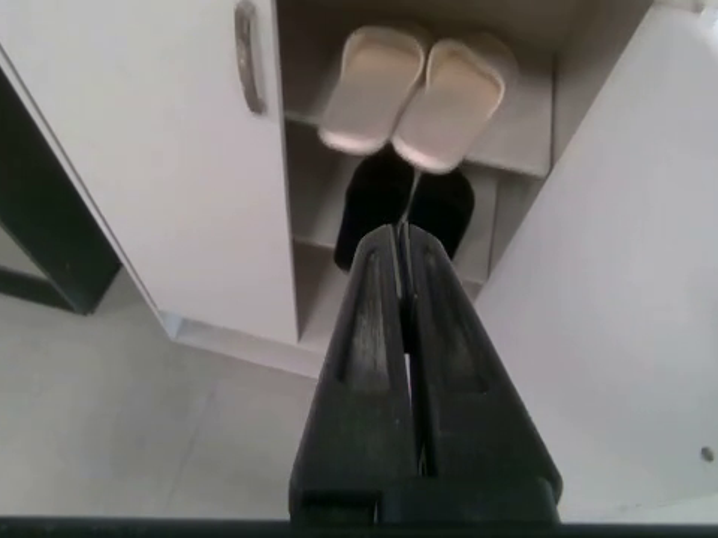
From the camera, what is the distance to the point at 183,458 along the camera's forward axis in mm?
874

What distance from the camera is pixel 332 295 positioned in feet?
2.93

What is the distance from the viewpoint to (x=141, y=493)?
33.18 inches

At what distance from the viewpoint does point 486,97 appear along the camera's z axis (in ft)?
1.67

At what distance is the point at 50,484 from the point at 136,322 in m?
0.32

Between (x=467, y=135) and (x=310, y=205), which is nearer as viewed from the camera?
(x=467, y=135)

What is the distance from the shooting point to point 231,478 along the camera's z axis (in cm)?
85.8

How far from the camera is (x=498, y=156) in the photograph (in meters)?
0.51

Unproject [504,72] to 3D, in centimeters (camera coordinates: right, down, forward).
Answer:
(16.0, -21.6, 53.1)

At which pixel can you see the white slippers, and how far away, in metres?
(419,100), 0.511 metres

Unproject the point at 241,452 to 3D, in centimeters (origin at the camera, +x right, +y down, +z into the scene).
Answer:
(-21.2, 33.1, 88.2)

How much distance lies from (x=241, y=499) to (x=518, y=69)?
0.79 m

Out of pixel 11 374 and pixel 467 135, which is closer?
pixel 467 135

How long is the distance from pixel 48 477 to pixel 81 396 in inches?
5.69

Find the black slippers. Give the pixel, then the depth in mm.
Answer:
(370, 195), 702 mm

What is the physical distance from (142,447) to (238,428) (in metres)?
0.17

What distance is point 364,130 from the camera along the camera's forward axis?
0.49 meters

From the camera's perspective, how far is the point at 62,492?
83.9cm
